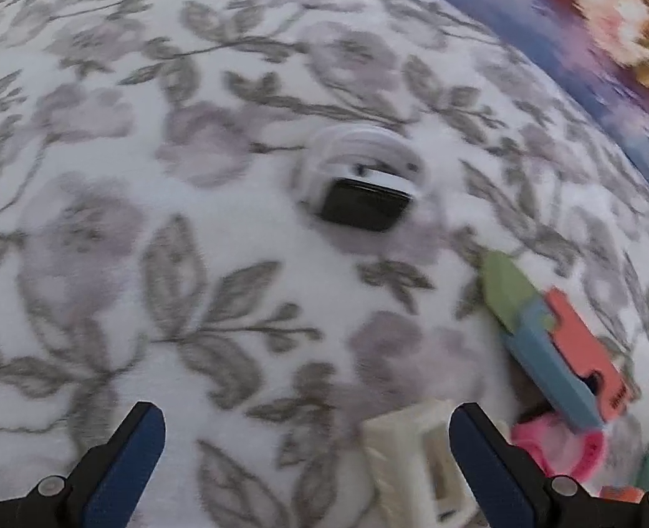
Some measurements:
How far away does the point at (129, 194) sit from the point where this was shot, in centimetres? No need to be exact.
16

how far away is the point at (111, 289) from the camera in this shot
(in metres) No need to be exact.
0.14

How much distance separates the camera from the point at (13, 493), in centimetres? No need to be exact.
10

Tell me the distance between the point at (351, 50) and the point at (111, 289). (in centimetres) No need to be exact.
20

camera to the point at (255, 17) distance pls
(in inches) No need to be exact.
9

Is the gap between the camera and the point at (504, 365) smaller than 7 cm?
No

